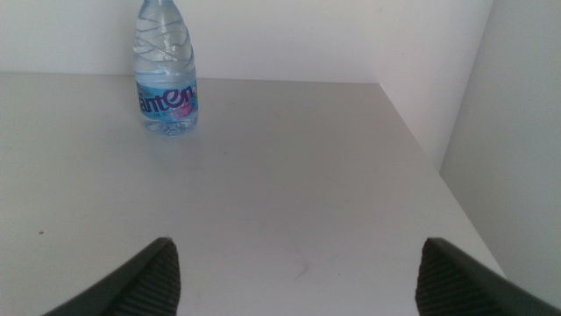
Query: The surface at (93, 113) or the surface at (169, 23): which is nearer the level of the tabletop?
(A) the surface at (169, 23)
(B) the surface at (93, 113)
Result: B
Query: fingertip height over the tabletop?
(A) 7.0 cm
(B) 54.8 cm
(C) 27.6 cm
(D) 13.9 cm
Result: D
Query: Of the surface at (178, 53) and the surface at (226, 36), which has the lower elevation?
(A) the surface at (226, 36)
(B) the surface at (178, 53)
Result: A
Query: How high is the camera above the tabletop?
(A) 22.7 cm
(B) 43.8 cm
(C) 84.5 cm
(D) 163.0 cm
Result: A
